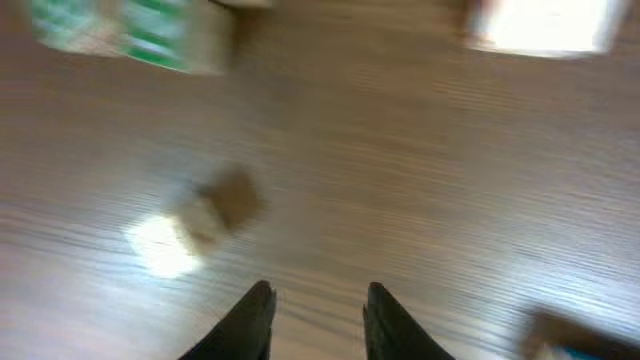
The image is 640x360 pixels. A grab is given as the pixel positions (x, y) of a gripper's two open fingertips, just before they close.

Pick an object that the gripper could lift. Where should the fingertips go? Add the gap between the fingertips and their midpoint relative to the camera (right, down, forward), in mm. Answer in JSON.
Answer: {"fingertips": [[162, 191], [227, 263]], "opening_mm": 54, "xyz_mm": [-68, 27, 181]}

